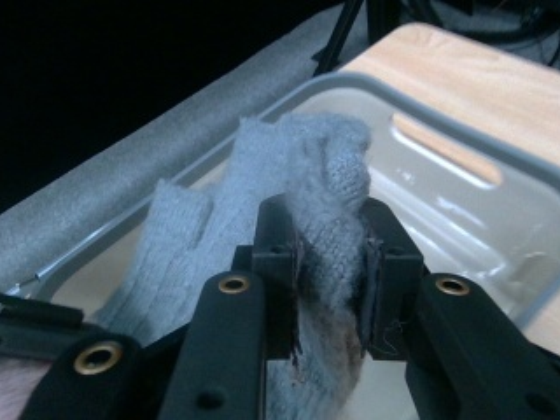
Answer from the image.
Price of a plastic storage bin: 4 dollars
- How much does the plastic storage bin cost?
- The plastic storage bin costs 4 dollars.
- At what distance from the camera does point (536, 30) appear? Answer in centimetres.
- 120.1 cm
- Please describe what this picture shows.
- A black two-jaw gripper pinches a grey-blue knitted item over a pale plastic bin with a grey rim, beside a light wooden surface.
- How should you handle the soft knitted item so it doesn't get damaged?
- Grip it firmly but gently, and lift slowly so the yarn doesn't snag or stretch.
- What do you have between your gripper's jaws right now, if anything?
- A grey-blue knitted fabric item
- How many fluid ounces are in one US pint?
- 16 fluid ounces
